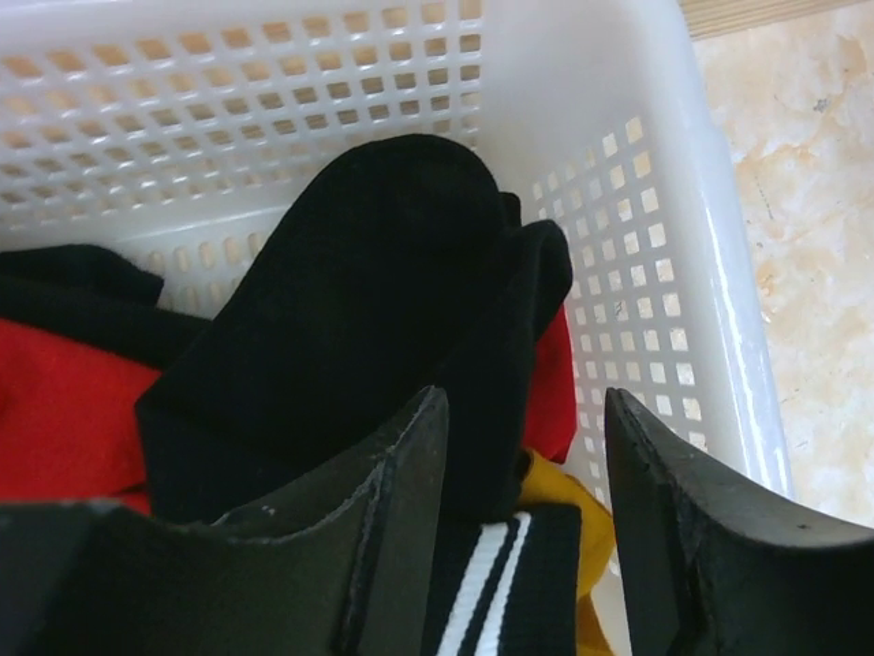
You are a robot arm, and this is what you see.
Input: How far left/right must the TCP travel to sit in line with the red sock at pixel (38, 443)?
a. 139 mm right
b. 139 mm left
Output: b.
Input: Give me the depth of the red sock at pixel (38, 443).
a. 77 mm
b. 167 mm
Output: b.
